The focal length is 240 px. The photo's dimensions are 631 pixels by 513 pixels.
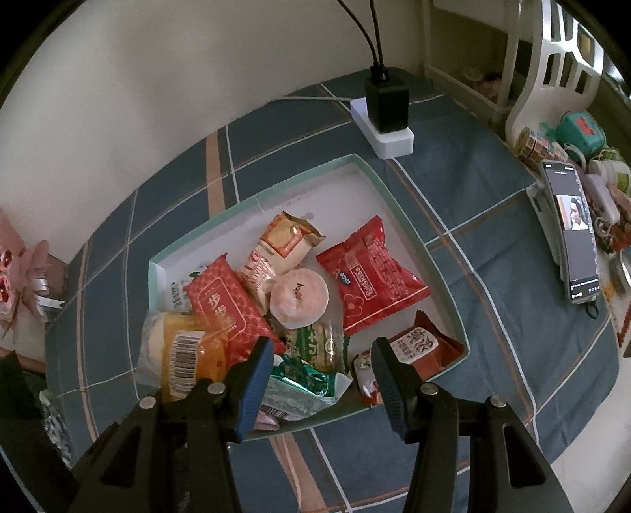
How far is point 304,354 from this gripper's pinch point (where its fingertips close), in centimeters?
6.7

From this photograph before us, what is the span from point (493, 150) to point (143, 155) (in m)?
0.612

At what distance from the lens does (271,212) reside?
0.270 metres

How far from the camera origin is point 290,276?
0.198 meters

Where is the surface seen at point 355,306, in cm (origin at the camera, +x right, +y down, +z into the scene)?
(2.7, 2.2, 18.5)

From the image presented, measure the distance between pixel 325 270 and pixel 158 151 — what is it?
435mm

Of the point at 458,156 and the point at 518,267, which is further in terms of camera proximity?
the point at 458,156

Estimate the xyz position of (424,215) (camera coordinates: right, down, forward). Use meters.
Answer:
(0.110, -0.066, 0.231)

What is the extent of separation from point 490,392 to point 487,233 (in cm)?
16.1

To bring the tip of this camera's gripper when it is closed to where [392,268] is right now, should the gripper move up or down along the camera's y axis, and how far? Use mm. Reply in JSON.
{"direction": "up", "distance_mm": 43}

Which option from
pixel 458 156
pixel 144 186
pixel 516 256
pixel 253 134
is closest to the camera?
pixel 516 256

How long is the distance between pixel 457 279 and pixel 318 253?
139 mm

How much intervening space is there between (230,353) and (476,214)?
0.280m

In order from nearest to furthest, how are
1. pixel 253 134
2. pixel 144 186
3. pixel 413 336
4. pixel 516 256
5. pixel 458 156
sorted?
1. pixel 413 336
2. pixel 516 256
3. pixel 458 156
4. pixel 253 134
5. pixel 144 186

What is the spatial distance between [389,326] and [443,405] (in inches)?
5.52

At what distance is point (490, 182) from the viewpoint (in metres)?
0.226

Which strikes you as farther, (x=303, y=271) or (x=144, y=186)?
(x=144, y=186)

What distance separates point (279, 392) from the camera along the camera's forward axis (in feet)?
0.503

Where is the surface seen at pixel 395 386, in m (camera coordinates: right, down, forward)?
(0.027, 0.039, 0.079)

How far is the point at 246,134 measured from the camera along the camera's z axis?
347mm

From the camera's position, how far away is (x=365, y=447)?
17.2cm

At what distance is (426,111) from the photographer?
286 millimetres

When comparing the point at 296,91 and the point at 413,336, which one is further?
the point at 296,91

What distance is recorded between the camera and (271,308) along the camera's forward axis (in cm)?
19.2

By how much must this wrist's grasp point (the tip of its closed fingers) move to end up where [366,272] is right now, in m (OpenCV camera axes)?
(0.034, -0.040, 0.053)

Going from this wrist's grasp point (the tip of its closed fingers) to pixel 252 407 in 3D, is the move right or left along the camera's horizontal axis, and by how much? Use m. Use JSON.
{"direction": "left", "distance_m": 0.027}

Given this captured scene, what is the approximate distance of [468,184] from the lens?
231mm
